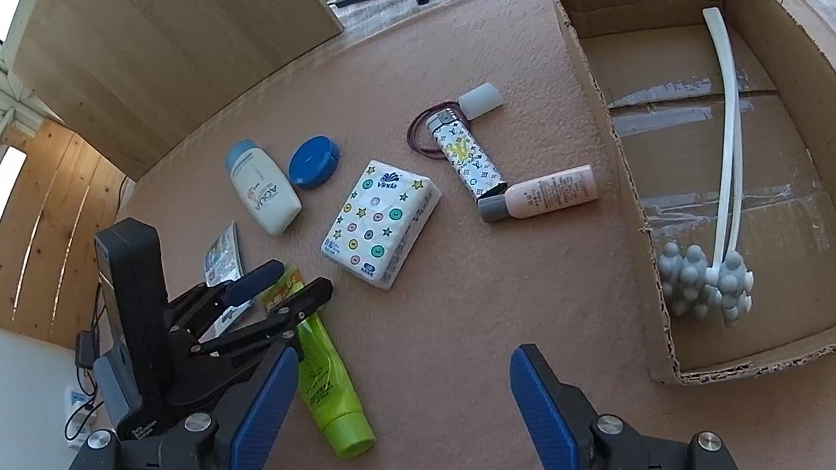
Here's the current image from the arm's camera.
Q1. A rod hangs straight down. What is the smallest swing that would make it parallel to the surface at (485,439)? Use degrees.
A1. 90

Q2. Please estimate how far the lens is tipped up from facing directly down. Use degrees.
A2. 34

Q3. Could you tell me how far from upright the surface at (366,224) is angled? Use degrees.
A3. 89

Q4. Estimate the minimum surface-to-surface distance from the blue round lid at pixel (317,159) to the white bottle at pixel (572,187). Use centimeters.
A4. 14.3

